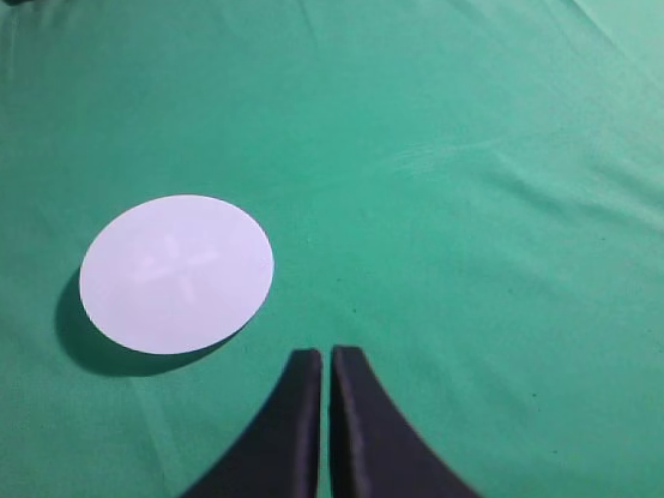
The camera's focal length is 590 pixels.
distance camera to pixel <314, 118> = 454 mm
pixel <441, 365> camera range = 324 mm
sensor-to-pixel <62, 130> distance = 471 mm
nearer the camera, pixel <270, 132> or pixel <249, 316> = Pixel <249, 316>
